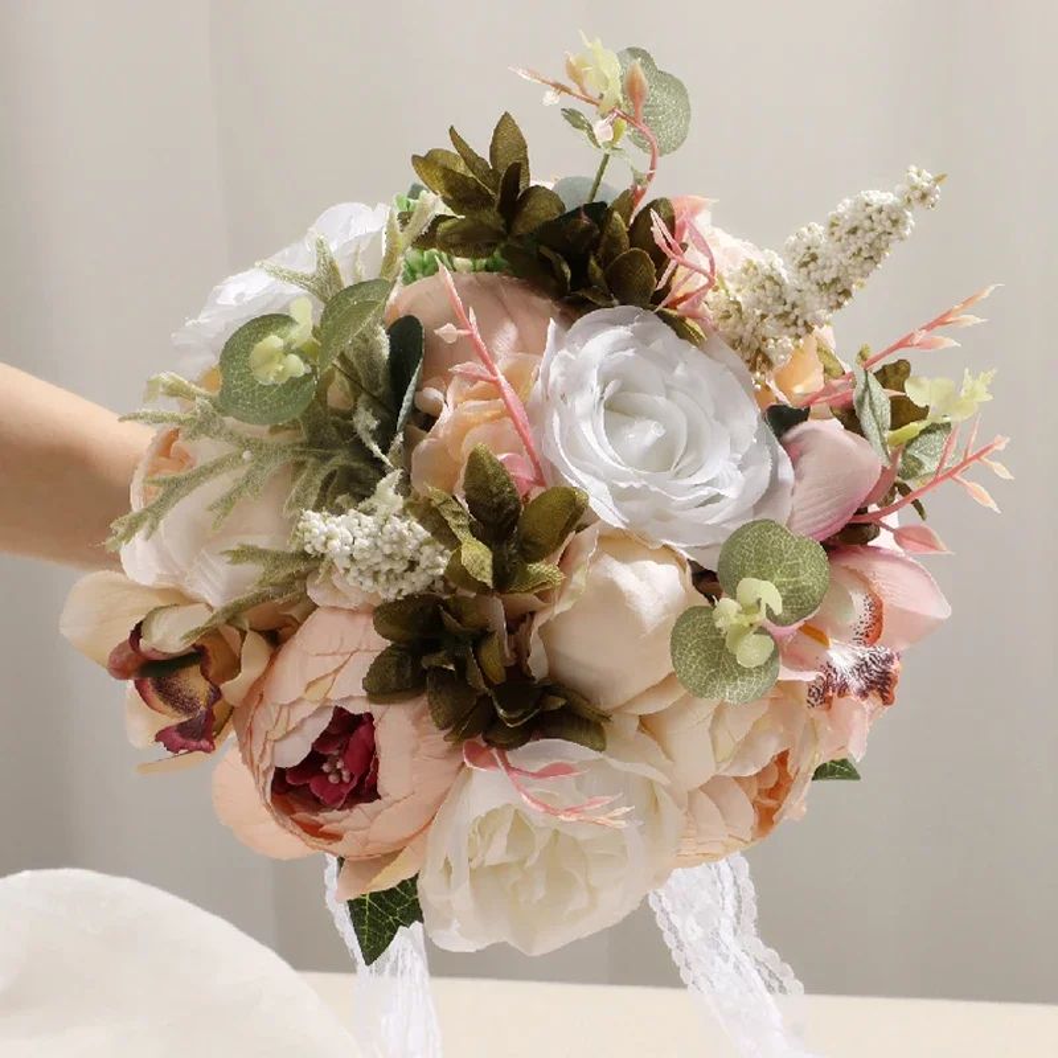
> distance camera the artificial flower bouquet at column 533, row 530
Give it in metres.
0.50 metres.
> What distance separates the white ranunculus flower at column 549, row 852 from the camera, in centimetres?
53 centimetres.
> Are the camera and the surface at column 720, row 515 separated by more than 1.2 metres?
Nope.
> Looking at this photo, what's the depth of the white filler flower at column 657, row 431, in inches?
20 inches.
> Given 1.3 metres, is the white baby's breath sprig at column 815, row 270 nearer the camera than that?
Yep.
